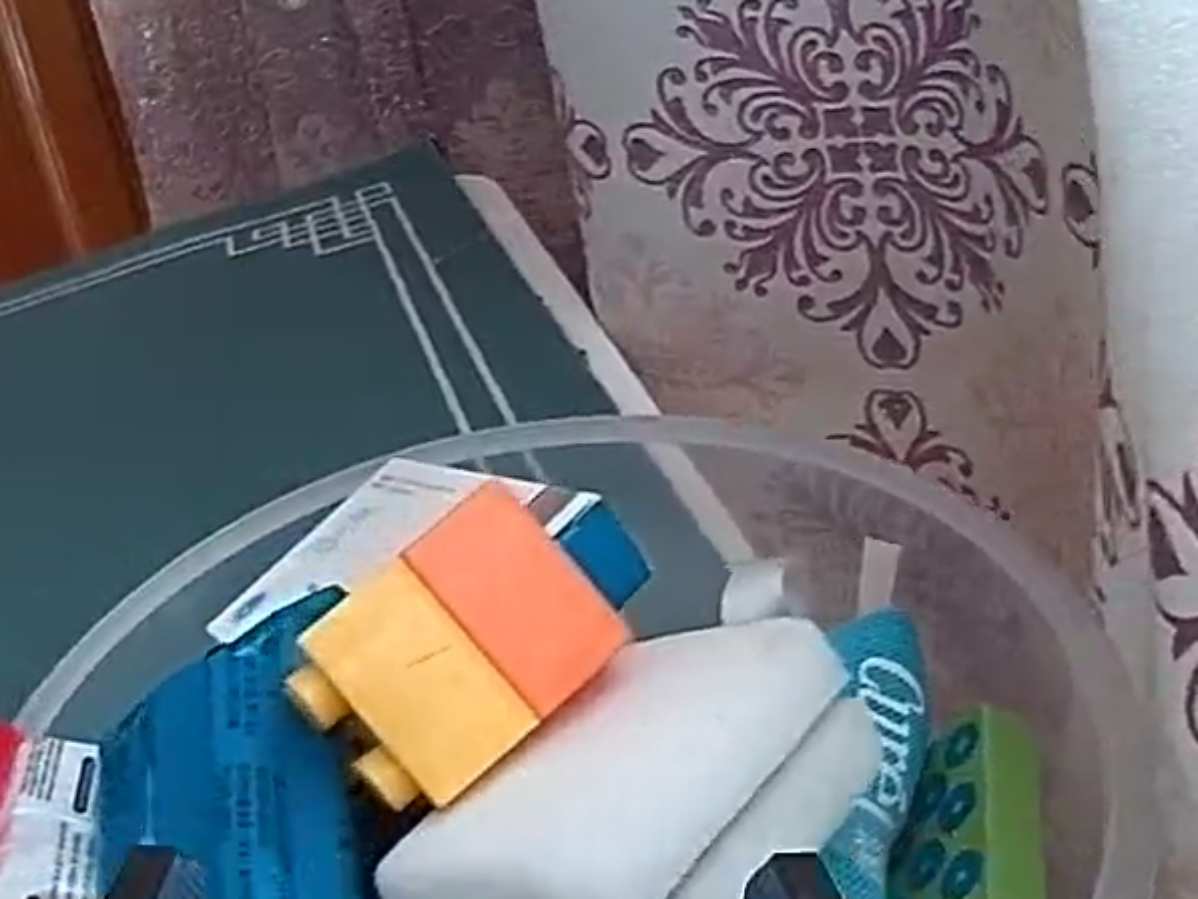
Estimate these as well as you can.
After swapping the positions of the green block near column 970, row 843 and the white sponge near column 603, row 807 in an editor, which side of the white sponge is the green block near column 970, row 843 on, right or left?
Left
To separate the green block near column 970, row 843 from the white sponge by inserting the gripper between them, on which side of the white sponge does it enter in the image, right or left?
Right
